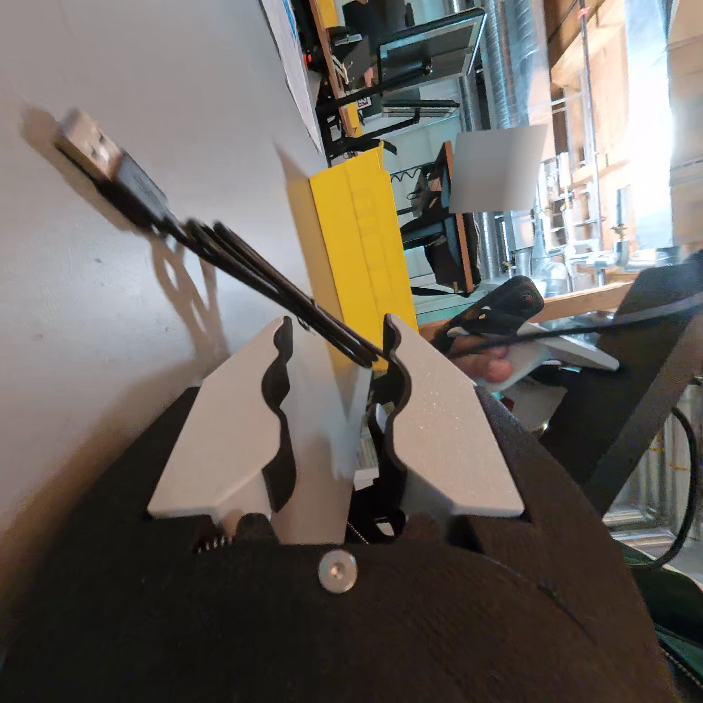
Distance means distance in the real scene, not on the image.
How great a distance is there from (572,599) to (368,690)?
0.035 meters

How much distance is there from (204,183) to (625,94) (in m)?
4.918

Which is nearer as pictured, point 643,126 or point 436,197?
point 436,197

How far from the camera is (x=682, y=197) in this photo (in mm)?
2112

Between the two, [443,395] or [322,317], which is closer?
[443,395]

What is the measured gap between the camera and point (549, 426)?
21.6 centimetres

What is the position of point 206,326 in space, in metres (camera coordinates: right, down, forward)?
(-0.061, -0.011, 0.134)

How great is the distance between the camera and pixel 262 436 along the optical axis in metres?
0.077

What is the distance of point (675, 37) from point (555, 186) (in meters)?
2.408

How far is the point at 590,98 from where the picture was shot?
3246 mm

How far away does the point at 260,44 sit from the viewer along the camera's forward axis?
32.0 centimetres

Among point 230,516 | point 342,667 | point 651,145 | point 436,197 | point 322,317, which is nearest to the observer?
point 342,667

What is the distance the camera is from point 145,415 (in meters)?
0.095

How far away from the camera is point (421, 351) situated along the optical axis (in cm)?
10.9

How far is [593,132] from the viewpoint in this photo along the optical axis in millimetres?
3351

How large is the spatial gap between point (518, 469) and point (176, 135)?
0.179m

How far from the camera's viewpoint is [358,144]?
350.4cm

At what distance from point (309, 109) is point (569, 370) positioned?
0.586 meters

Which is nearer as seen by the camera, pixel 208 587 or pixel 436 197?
pixel 208 587

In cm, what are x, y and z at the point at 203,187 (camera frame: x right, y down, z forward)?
(-7.2, -7.9, 15.4)

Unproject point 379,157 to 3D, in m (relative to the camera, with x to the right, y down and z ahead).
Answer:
(0.036, -0.254, 0.424)

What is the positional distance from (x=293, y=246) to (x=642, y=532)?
3585mm

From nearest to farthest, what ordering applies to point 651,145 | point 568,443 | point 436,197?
point 568,443 < point 436,197 < point 651,145
